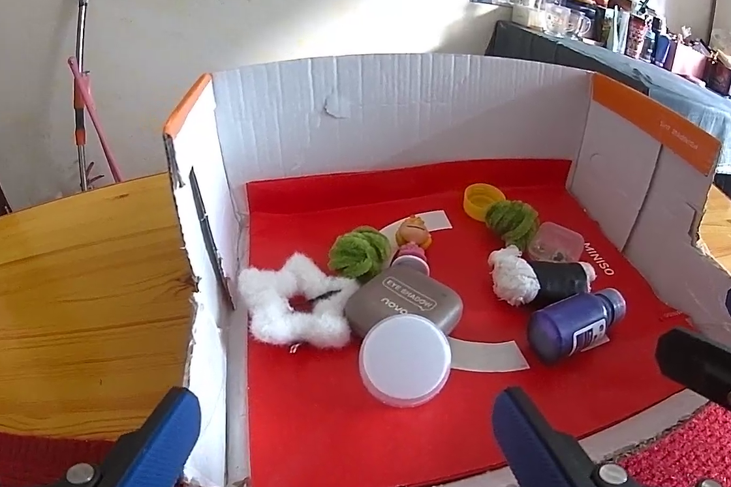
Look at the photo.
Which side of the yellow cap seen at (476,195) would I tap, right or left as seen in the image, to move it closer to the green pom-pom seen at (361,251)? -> right
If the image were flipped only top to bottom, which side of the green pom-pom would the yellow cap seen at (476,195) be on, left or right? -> right
